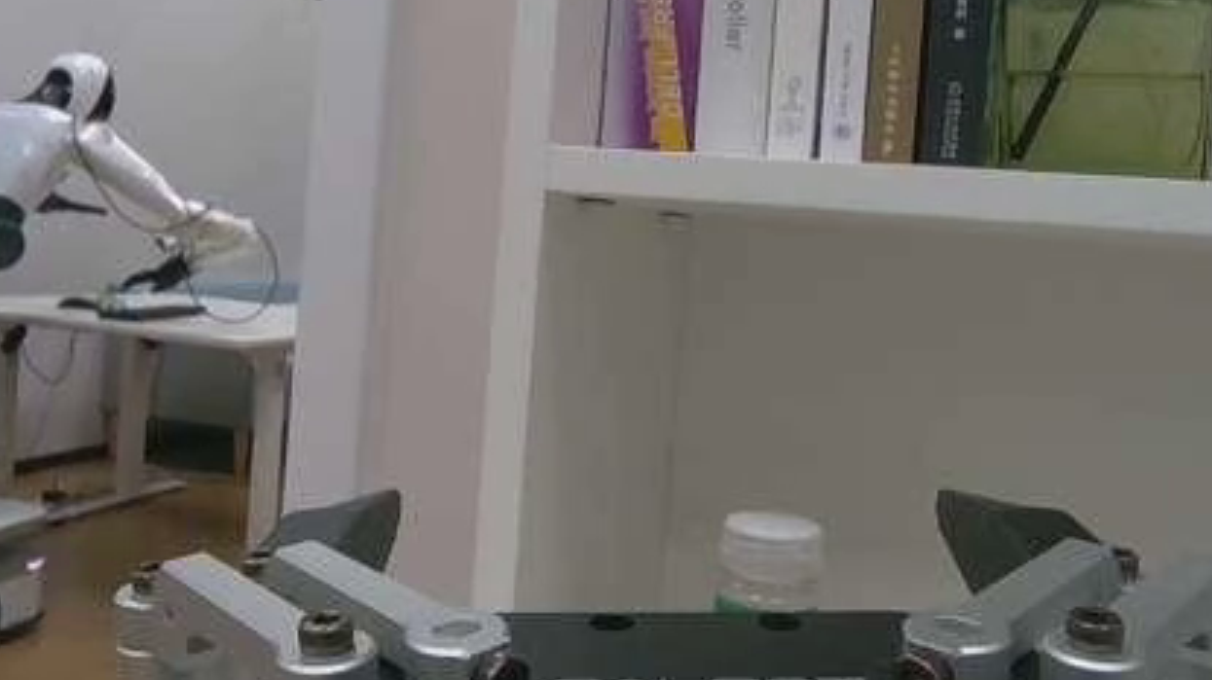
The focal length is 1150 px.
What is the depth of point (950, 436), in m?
0.620
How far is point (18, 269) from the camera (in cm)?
390.8
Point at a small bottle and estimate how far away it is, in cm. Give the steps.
Position in the image: (766, 553)
Edge pixels: (722, 561), (822, 561)
Size in the image = 822 - 722 = 100 px
Real size ≈ 3.8 cm
Distance = focal length * real size / size in the image = 1150 * 3.8 / 100 = 43.7 cm
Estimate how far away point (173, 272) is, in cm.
306.2
